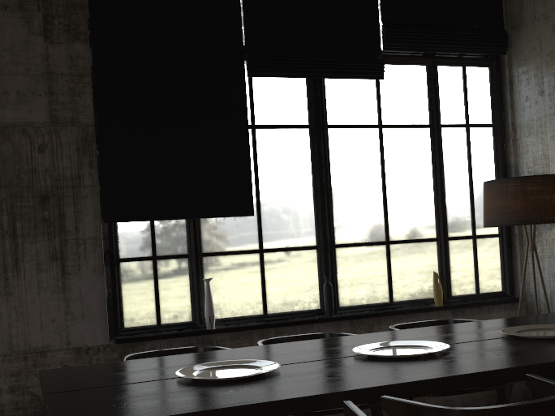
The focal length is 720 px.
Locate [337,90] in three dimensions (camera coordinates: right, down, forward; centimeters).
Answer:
(52, -102, 633)

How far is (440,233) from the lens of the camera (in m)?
6.57

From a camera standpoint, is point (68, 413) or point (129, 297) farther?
point (129, 297)

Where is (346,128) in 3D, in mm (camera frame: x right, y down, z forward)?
(605, -690, 6336)

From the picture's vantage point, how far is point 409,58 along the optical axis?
656 cm

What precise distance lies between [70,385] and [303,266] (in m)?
2.90

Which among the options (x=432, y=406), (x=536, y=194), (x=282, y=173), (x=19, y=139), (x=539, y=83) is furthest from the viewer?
(x=539, y=83)

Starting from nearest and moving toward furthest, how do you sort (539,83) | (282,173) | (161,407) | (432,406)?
(432,406), (161,407), (282,173), (539,83)

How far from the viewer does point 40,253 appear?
528 cm

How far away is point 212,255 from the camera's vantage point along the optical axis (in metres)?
5.83

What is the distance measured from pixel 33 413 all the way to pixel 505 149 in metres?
4.76

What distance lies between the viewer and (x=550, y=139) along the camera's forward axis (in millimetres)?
6387

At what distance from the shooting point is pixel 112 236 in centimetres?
554

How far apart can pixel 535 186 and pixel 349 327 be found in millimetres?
1890

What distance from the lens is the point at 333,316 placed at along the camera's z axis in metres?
6.03

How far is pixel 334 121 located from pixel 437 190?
1172 mm

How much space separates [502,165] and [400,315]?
1786 mm

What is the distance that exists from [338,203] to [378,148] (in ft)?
2.06

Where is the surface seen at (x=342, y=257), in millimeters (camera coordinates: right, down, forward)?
(560, 431, 6233)

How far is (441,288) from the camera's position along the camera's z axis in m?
6.42

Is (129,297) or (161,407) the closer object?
(161,407)

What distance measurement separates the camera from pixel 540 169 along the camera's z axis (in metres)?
6.51
